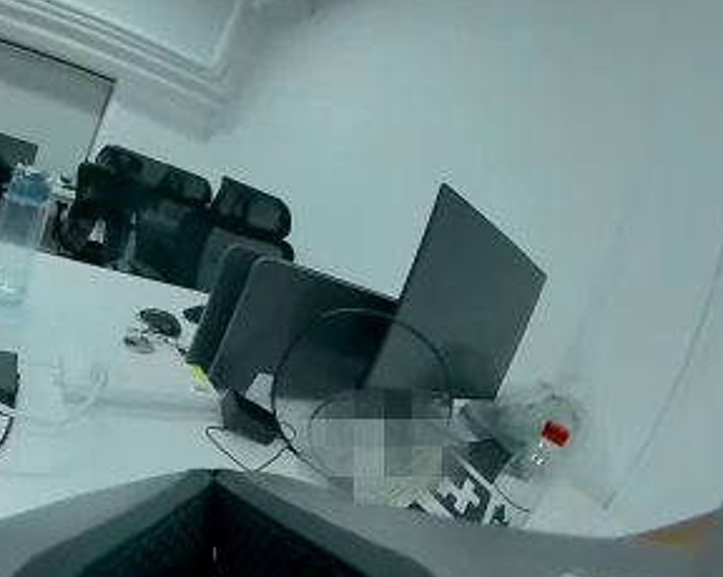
is the spot at (500, 194) behind the spot at (18, 104) depth-wise
(a) Yes
(b) No
(b)
Let me know the depth of the spot at (332, 79).
(a) 1.55 m
(b) 2.26 m
(b)
Assess if the spot at (81, 84) is at a larger distance from the camera than the spot at (189, 337).
(a) No
(b) Yes
(b)
From this vantage point, how far off is the spot at (357, 8)?
(a) 3.61 m
(b) 2.25 m
(b)
Work out how far the spot at (141, 176) is from the spot at (357, 8).
(a) 1.00 m
(b) 1.84 m
(b)
